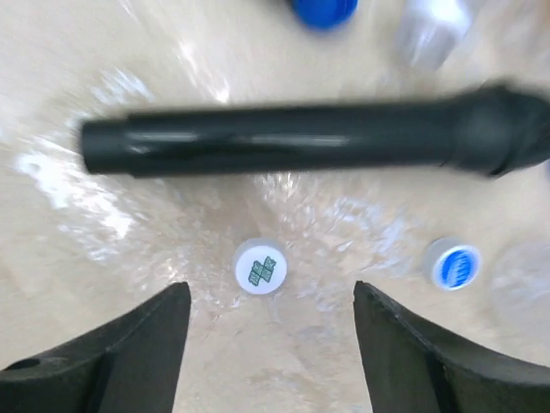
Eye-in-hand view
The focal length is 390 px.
Poking the bottle at (433, 25) so it moves toward the image's vertical centre line: left or right side?
=> right
If this photo were flipped left-to-right, on which side would the bottle at (433, 25) appear, left or right?
=> left
Suppose the picture is drawn on a screen starting at its top row. Which shows up first, the bottle at (433, 25) or the white cap at (259, 258)?
=> the bottle
